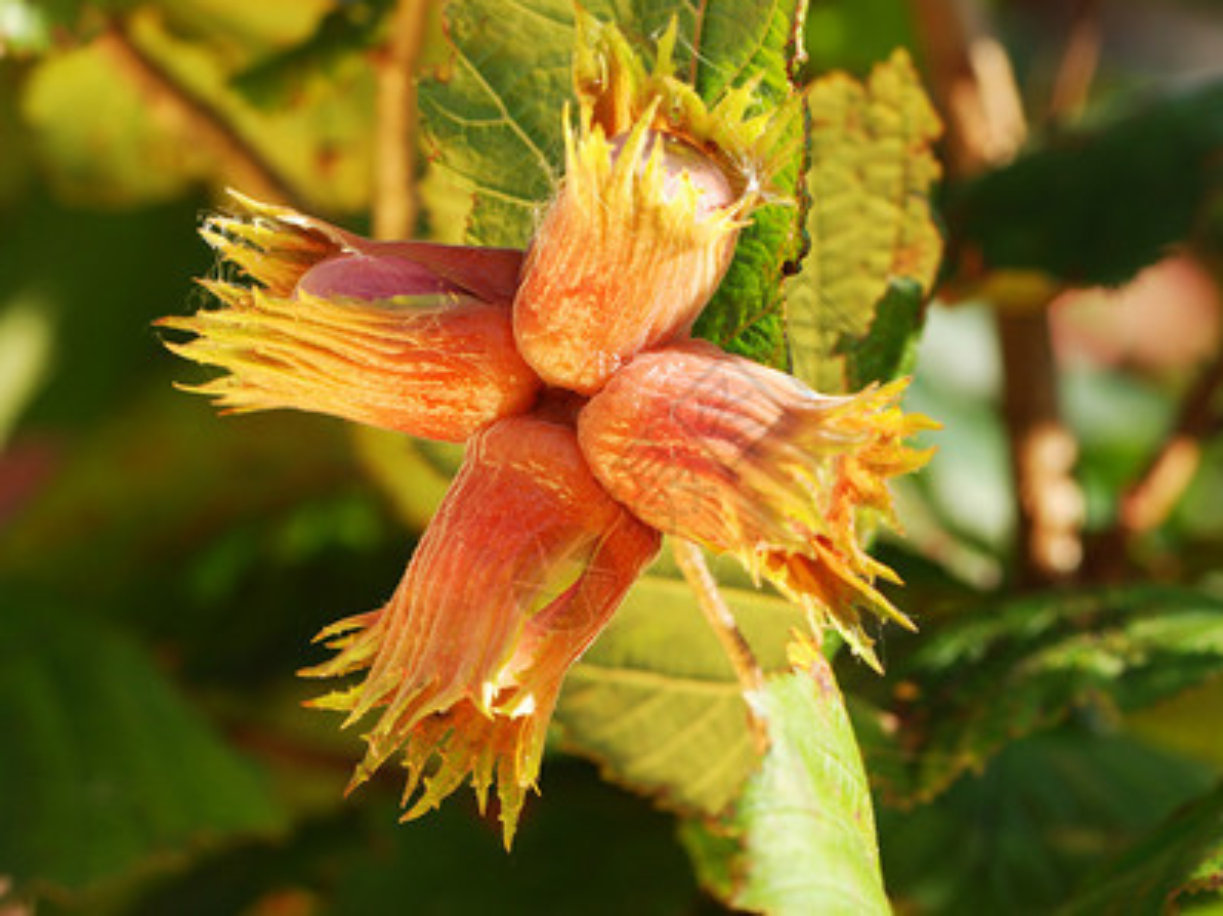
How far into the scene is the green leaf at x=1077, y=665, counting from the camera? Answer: 27.6 cm.
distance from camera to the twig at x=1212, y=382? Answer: 35.1 cm.
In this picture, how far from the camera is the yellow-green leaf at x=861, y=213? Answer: 25.8 cm.
